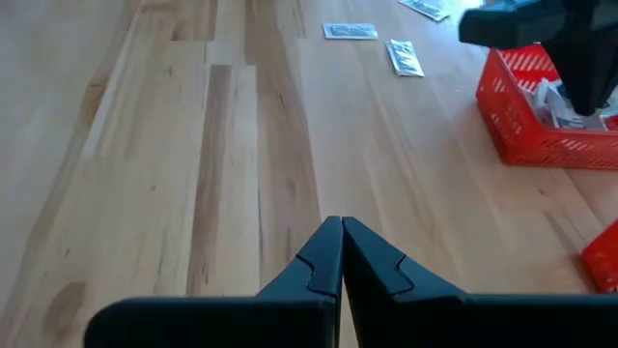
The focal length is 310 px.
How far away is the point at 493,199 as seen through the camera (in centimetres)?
25.0

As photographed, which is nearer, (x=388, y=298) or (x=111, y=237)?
(x=388, y=298)

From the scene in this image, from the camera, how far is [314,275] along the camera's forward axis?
0.066 m

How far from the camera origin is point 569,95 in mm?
242

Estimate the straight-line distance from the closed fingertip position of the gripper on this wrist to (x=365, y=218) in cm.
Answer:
12.3

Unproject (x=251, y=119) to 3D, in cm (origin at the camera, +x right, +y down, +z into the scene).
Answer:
(-5.4, -4.7, 27.3)

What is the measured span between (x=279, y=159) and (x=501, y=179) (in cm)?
18.7

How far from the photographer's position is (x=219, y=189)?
230mm

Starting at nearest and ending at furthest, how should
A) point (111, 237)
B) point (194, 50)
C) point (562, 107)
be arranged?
point (111, 237) → point (562, 107) → point (194, 50)

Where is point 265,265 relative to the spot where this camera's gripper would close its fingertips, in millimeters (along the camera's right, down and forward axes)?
(-42, 40, 93)

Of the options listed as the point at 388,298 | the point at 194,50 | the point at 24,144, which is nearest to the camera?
the point at 388,298

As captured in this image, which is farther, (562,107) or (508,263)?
(562,107)

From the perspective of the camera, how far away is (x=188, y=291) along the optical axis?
18.8cm

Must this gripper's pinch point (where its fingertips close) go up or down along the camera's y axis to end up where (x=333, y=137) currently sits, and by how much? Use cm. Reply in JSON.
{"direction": "up", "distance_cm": 5.0}

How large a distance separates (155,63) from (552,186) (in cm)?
37.7

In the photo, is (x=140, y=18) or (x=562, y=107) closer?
(x=562, y=107)

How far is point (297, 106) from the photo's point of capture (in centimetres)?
28.7

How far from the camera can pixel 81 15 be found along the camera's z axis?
33.3 cm

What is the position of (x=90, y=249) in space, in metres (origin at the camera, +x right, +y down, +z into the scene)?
(-0.141, 0.048, 0.196)

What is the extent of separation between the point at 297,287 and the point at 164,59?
1.037 feet

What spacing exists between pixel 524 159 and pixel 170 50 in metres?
0.348

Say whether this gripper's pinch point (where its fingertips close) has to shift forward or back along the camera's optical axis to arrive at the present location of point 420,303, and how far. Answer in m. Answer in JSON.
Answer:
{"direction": "back", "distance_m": 0.064}

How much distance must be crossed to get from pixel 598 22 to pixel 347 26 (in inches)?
9.41

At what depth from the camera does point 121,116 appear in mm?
260

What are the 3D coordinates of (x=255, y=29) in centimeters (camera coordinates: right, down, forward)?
(-6.5, -16.2, 35.1)

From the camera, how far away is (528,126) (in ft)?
0.785

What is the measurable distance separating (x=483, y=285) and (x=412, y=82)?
206 mm
